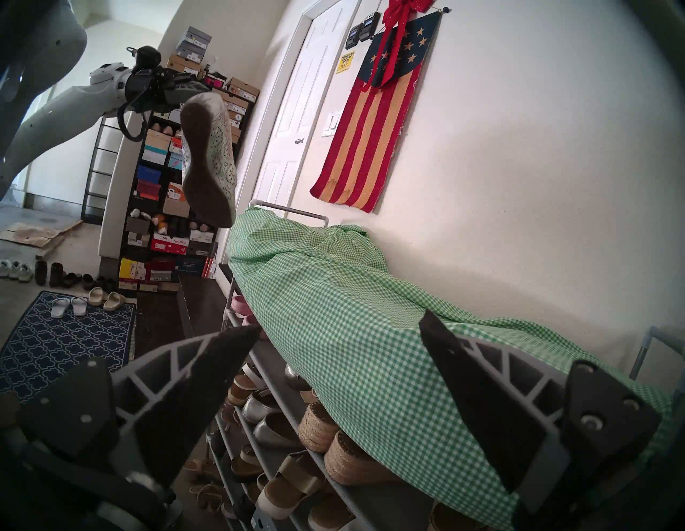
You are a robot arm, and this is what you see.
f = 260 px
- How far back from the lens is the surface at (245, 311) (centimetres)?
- 75.5 cm or so.
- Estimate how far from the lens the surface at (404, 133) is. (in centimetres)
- Approximately 74.9 cm.
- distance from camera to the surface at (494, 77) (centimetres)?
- The depth is 54.5 cm.
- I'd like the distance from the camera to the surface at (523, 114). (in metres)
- Looks like 0.488 m.
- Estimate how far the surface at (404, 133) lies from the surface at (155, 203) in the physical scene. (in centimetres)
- Approximately 198.8 cm.
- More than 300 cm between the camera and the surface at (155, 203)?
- no
